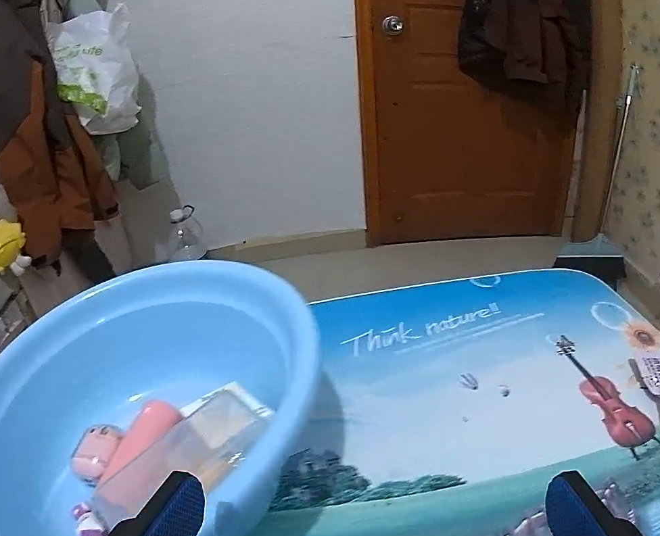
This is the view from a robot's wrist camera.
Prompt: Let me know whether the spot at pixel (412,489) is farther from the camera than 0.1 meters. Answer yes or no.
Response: Yes

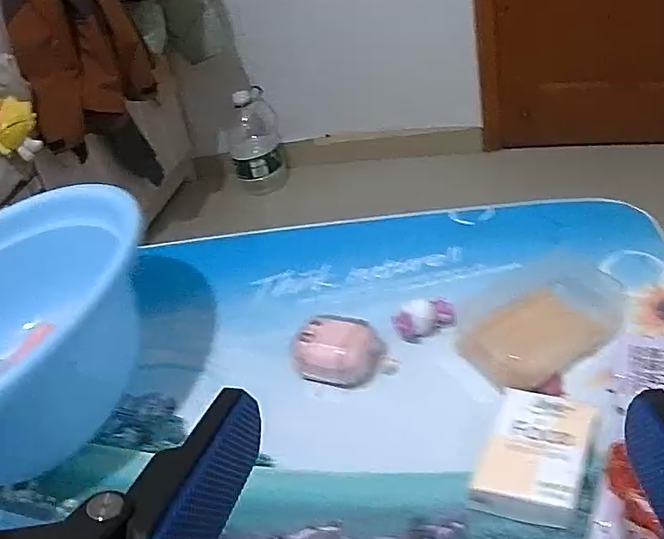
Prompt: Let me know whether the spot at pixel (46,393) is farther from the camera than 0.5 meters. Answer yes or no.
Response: No

